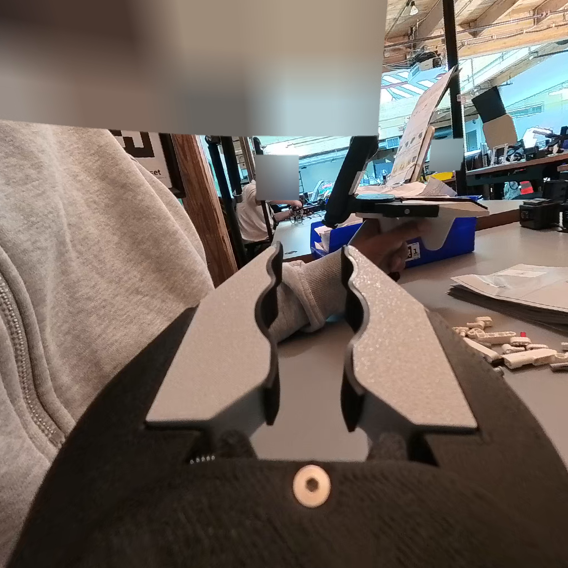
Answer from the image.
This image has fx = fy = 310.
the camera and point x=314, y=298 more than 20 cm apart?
Yes.
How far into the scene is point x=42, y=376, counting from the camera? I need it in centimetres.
20.9
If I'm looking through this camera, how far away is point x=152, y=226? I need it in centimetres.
30.1
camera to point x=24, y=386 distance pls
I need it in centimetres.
19.6
